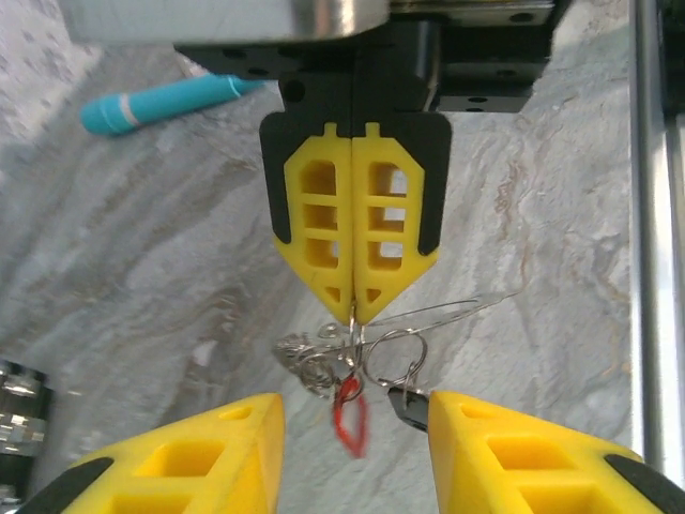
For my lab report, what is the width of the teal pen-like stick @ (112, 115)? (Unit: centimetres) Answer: 3.5 cm
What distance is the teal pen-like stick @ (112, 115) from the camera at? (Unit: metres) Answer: 0.497 m
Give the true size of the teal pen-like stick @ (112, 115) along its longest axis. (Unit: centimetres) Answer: 23.0 cm
